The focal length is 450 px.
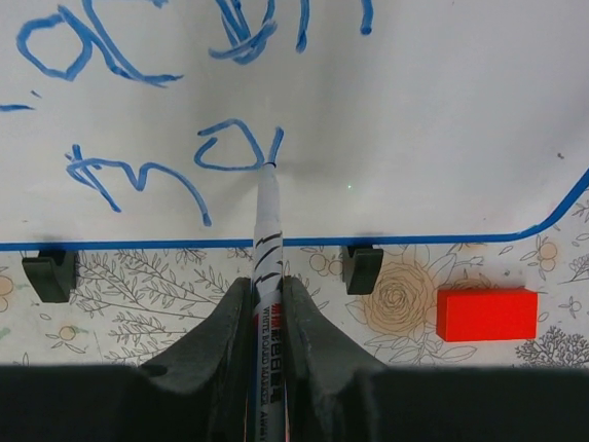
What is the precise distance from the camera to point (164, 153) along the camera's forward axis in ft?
0.546

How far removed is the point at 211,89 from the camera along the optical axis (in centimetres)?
14.6

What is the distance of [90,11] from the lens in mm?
123

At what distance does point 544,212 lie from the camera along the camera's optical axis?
8.08 inches

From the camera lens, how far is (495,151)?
174 mm

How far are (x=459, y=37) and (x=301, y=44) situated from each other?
4.7 cm

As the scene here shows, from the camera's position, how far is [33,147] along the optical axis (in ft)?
0.524

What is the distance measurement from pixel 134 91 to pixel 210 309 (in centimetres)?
12.9

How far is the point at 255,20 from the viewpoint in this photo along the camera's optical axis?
0.129 metres

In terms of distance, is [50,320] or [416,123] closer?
[416,123]

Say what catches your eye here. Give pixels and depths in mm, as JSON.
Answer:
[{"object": "marker", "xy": [268, 223], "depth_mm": 157}]

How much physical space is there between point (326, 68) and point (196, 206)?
0.082 metres

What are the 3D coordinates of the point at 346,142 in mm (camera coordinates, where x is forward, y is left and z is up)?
(167, -19, 29)

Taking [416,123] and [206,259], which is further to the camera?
[206,259]

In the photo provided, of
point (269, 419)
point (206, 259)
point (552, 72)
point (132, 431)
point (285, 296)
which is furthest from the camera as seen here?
point (206, 259)

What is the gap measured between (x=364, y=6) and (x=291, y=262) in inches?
5.54

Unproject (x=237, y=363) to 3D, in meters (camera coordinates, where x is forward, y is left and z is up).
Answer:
(0.085, 0.011, -0.028)

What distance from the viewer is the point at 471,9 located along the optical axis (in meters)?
0.130
